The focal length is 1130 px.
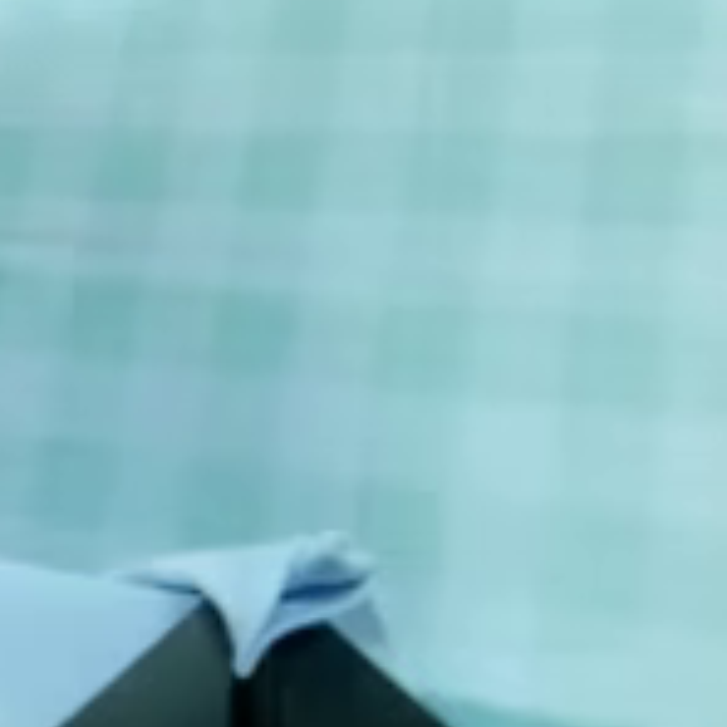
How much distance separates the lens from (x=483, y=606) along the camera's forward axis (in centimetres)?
46.1

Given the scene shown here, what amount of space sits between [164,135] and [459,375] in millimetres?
199

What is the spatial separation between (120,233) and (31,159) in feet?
0.229

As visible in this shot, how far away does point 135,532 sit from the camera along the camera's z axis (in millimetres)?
508

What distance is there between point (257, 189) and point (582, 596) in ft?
0.788

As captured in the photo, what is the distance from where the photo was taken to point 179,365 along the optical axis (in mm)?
528

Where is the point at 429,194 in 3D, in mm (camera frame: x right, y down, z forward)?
(30, -77, 521)

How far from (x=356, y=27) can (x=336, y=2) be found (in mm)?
18

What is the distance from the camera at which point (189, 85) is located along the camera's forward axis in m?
0.568

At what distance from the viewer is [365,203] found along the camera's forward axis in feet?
1.731

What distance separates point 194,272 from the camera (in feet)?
1.771

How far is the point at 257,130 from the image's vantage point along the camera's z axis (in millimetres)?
552

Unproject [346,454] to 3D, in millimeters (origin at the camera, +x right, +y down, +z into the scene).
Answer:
(-8, 40, 494)

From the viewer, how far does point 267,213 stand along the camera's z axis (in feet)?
1.767

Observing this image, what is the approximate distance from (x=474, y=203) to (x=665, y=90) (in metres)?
0.093

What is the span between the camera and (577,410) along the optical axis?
47.7 centimetres

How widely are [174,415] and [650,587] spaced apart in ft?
0.719

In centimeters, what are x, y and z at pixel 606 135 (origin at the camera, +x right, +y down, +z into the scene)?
(10.5, -9.9, 50.9)
